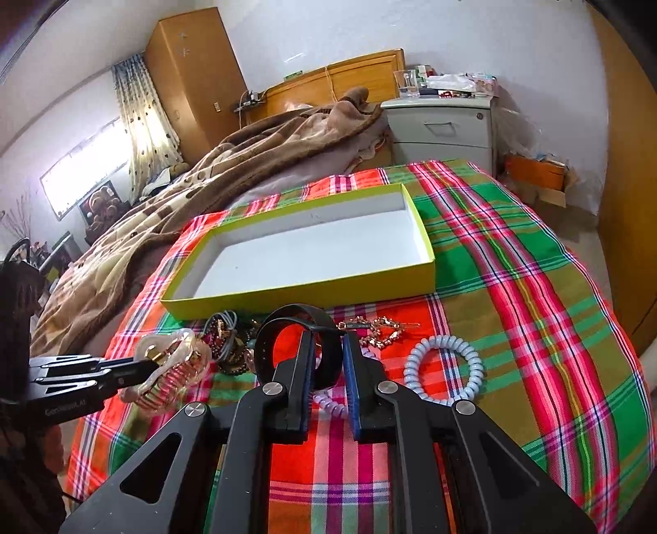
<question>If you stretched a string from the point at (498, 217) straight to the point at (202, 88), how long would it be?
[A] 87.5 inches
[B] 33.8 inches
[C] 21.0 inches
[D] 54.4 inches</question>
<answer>A</answer>
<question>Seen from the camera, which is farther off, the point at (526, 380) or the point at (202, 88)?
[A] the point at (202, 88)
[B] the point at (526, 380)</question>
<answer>A</answer>
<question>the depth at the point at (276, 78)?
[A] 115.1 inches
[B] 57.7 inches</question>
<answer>B</answer>
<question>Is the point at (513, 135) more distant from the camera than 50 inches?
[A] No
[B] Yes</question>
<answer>A</answer>
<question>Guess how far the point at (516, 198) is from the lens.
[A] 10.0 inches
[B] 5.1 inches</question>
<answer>A</answer>
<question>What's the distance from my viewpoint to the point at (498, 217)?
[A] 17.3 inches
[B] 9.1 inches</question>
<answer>B</answer>
